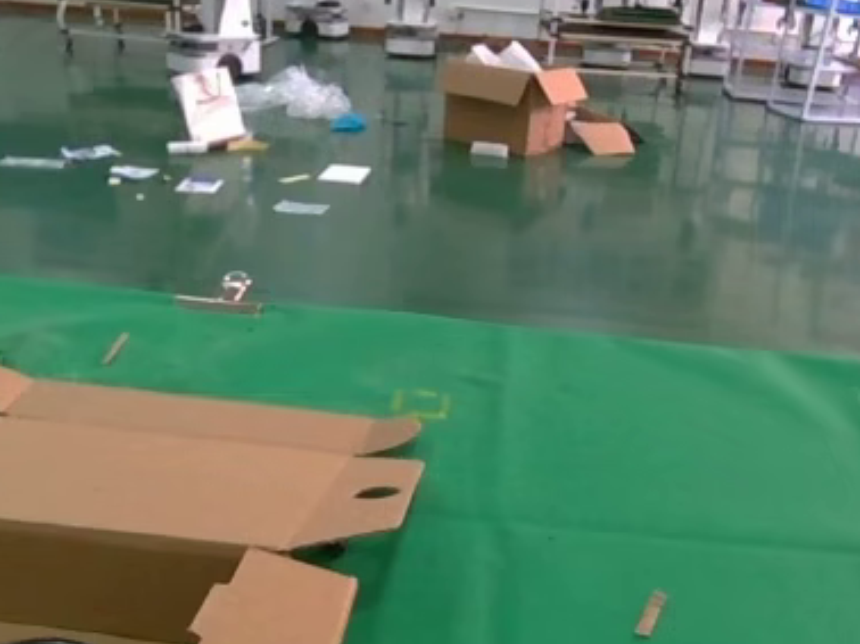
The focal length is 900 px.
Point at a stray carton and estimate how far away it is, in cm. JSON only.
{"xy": [510, 108], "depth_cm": 405.6}
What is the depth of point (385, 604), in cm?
43.9
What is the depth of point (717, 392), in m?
0.672
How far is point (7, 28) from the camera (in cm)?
594.6
